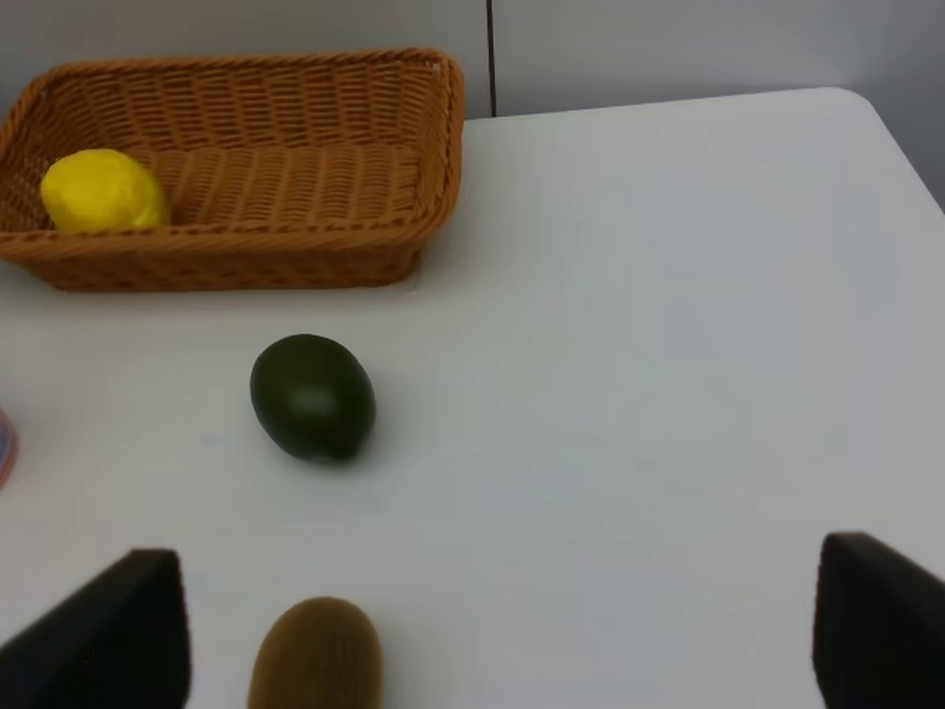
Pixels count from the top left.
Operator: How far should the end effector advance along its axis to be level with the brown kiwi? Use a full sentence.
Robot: The forward offset of the brown kiwi from the gripper's fingertips along the gripper's pointing direction is 7 in.
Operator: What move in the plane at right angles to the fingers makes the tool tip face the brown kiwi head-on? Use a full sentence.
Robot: For the TCP to aim directly at the brown kiwi, the required in-plane correction is 3 in left and 7 in down.
